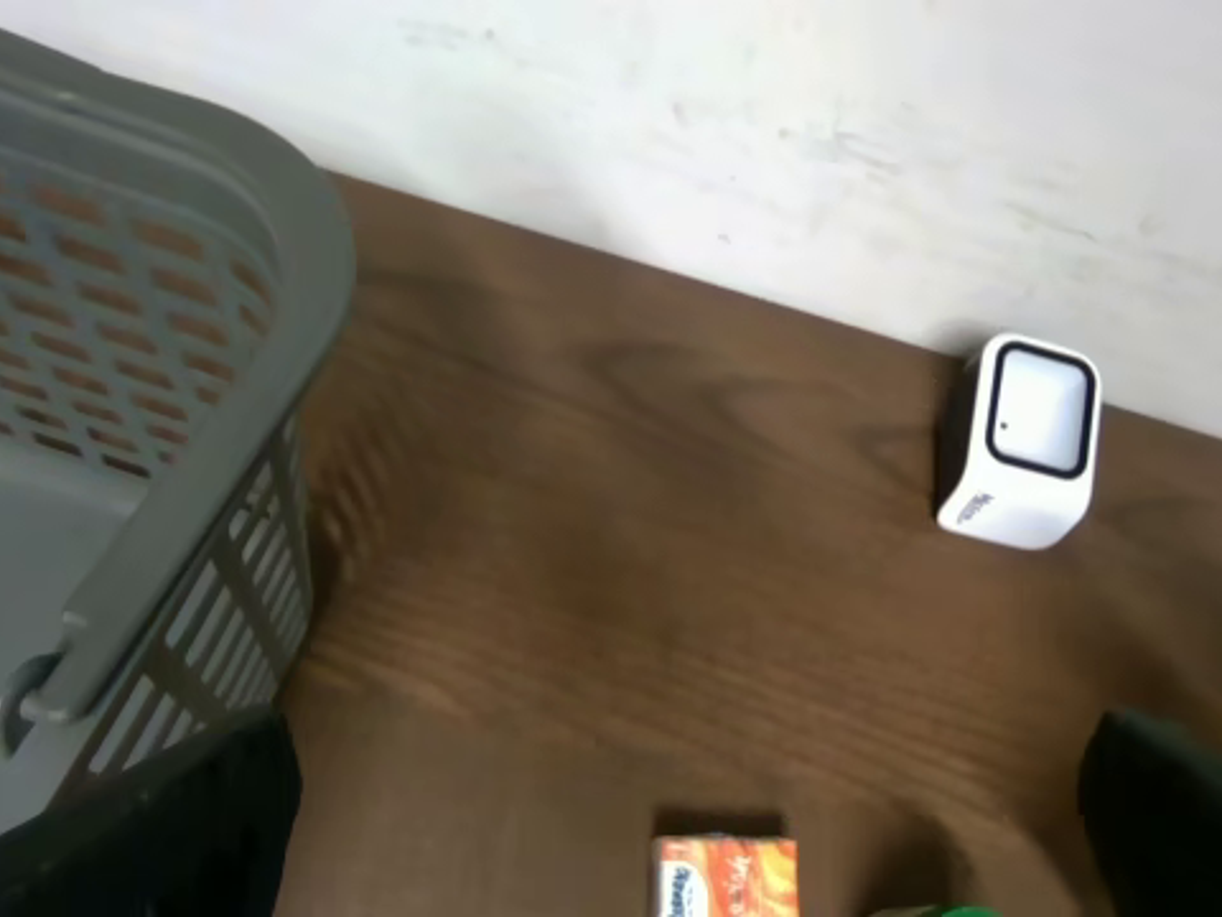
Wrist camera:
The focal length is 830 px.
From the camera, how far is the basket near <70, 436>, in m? 0.429
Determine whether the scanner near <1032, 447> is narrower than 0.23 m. Yes.
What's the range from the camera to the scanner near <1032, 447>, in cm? 53.4
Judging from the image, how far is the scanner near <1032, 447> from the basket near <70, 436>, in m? 0.557
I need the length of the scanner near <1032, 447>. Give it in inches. 5.6
